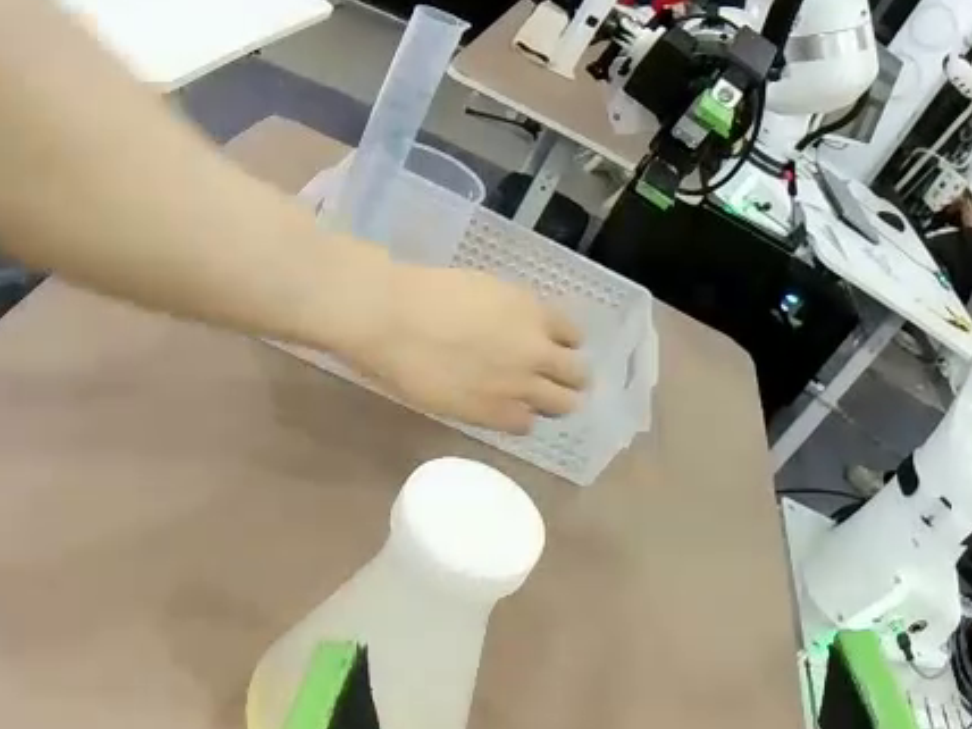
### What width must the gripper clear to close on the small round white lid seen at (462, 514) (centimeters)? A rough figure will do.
5

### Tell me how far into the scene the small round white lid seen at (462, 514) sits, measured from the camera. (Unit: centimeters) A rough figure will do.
27

